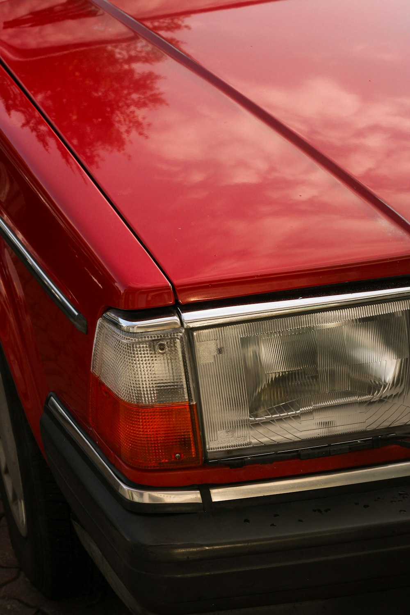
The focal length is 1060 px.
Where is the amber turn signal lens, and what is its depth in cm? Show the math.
Position in the image: (145, 430)
Edges: (89, 405), (200, 453)
Size in pixels = sqrt((200 - 89)^2 + (453 - 405)^2) = 121 px
Actual size ≈ 14.7 cm
Depth = focal length * actual size / size in pixels = 1060 * 14.7 / 121 = 128.8 cm
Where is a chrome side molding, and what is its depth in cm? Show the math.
Position in the image: (110, 474)
Edges: (46, 404), (201, 503)
Size in pixels = sqrt((201 - 46)^2 + (503 - 404)^2) = 184 px
Actual size ≈ 22.5 cm
Depth = focal length * actual size / size in pixels = 1060 * 22.5 / 184 = 129.6 cm
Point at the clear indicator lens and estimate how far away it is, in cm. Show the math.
Position in the image: (142, 364)
Edges: (94, 345), (186, 382)
Size in pixels = sqrt((186 - 94)^2 + (382 - 345)^2) = 99 px
Actual size ≈ 11.9 cm
Depth = focal length * actual size / size in pixels = 1060 * 11.9 / 99 = 127.4 cm
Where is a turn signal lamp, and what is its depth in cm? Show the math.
Position in the image: (144, 395)
Edges: (112, 312), (162, 468)
Size in pixels = sqrt((162 - 112)^2 + (468 - 312)^2) = 164 px
Actual size ≈ 19.9 cm
Depth = focal length * actual size / size in pixels = 1060 * 19.9 / 164 = 128.6 cm
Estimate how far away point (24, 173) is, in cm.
147.0
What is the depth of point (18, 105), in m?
1.576
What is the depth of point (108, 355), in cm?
129.7
